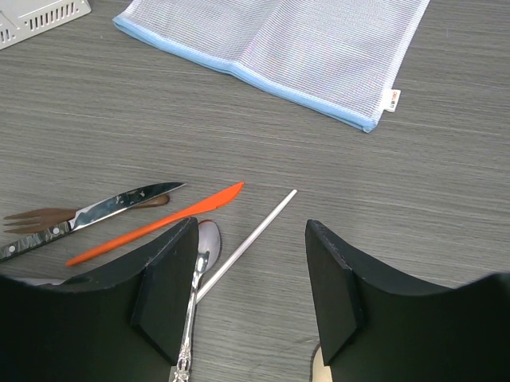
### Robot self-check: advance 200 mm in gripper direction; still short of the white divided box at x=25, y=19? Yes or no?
Yes

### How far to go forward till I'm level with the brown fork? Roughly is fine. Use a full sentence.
The axial distance from the jaws to the brown fork is 94 mm.

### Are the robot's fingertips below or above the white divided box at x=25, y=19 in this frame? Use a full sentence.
In the frame, the robot's fingertips are below the white divided box at x=25, y=19.

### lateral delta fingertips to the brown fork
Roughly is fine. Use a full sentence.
In the left-right direction, the brown fork is displaced from the claw by 213 mm to the left.

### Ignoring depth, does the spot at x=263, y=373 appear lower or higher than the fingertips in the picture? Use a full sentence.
The spot at x=263, y=373 is lower in the picture.

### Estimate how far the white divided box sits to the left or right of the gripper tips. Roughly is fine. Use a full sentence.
The side-to-side move that centers the gripper on the white divided box is 262 mm to the left.

